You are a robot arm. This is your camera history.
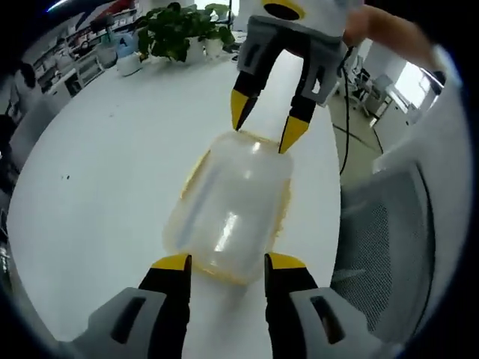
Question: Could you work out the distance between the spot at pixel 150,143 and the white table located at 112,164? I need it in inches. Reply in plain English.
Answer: Just about 3.8 in.

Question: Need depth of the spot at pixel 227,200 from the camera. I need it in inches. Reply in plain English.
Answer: The spot at pixel 227,200 sits about 9.5 in away.

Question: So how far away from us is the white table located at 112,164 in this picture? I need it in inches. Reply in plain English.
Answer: I'd say 10.1 in.

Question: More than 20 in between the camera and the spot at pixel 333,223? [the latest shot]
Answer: No.

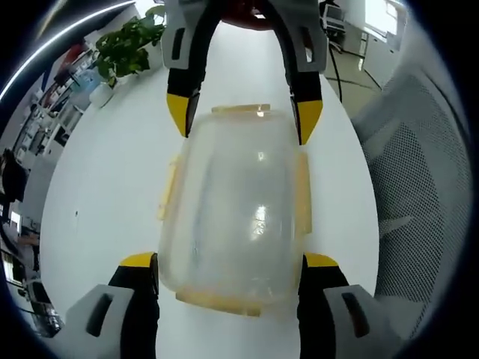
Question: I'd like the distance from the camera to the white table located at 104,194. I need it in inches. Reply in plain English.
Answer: I'd say 9.6 in.

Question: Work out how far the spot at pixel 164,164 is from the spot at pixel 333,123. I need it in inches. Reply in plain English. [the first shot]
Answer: roughly 80.3 in

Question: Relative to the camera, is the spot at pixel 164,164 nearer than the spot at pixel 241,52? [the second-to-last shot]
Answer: No.

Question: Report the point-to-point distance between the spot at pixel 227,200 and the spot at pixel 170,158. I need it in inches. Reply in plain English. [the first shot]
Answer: It's about 5.1 in.

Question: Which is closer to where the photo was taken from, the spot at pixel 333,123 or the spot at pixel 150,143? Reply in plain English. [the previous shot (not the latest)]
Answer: It's the spot at pixel 150,143.

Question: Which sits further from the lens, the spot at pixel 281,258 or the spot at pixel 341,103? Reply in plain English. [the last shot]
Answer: I think the spot at pixel 341,103.

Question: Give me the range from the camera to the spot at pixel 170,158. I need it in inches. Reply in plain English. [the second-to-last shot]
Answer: Around 10.6 in.

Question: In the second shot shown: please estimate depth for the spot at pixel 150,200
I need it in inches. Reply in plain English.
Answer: The depth is 8.5 in.

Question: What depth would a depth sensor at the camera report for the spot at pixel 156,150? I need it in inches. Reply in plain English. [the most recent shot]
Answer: It's 10.1 in away.

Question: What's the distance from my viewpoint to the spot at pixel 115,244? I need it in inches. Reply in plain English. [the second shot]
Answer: Its depth is about 7.7 in.

